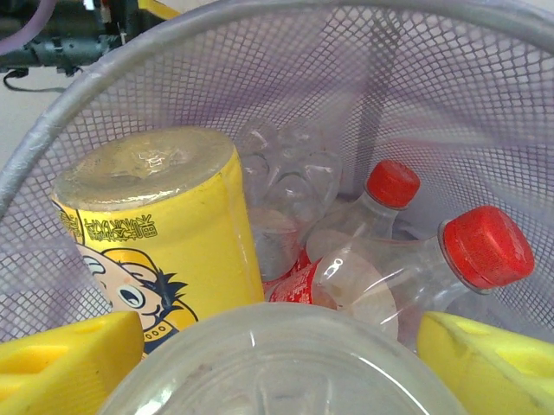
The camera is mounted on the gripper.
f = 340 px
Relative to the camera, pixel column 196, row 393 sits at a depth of 3 inches.
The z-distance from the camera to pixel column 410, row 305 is 6 inches.
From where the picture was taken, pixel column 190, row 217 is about 4 inches away.
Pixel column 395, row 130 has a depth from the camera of 7 inches.
